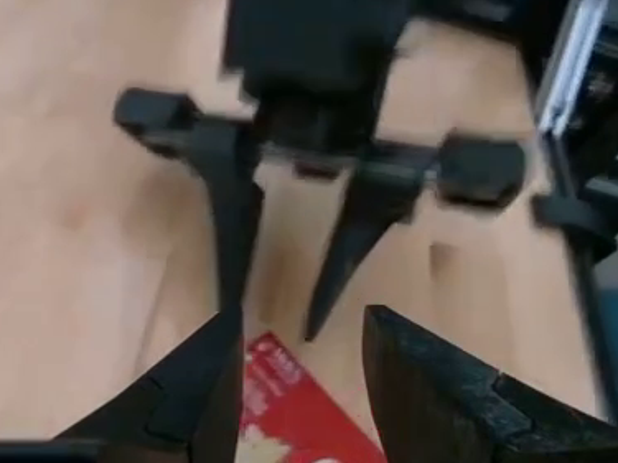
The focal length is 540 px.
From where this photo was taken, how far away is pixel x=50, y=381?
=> 20.8cm.
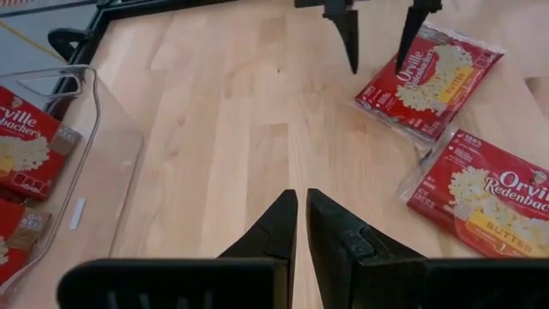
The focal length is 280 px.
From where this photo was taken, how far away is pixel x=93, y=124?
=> 40.4cm.
